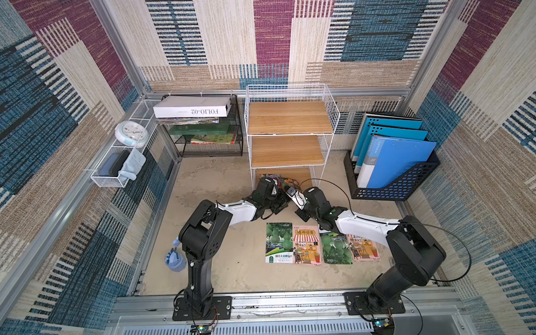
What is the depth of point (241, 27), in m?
0.761
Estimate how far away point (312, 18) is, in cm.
74.9
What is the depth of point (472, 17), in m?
0.687
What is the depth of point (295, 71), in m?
0.898
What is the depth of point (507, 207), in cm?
59.6
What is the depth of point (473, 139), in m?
0.692
